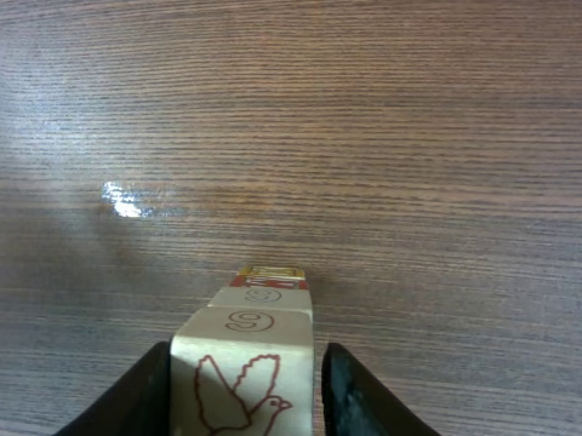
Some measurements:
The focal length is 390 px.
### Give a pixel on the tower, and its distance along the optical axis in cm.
<244, 362>, 8.0 centimeters

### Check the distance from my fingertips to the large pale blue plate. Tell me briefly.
There isn't a large pale blue plate in this view.

